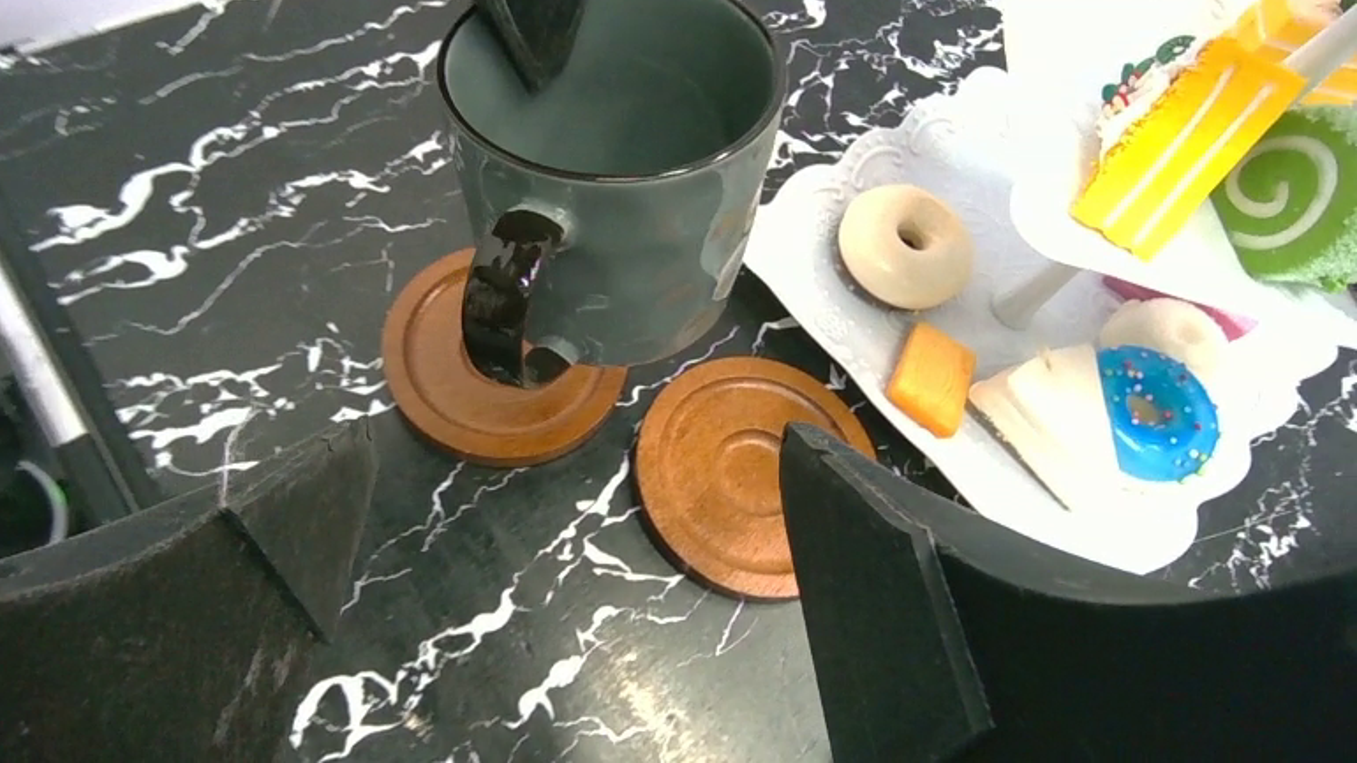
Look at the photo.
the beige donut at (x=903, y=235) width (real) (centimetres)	7
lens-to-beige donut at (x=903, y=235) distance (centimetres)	39
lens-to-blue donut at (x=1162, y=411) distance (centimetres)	35
